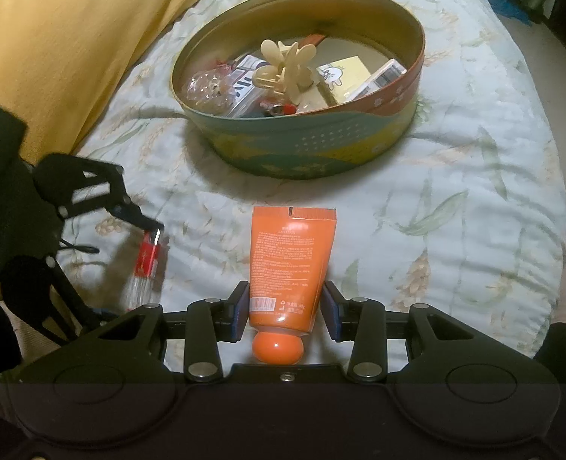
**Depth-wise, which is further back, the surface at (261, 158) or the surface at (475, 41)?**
The surface at (475, 41)

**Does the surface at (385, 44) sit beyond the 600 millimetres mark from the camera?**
No

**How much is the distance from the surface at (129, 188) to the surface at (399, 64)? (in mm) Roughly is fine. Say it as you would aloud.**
Three hundred twenty-eight millimetres

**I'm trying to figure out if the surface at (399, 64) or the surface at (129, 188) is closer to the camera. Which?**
The surface at (399, 64)

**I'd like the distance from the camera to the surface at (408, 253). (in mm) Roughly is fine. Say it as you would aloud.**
Two hundred twenty millimetres

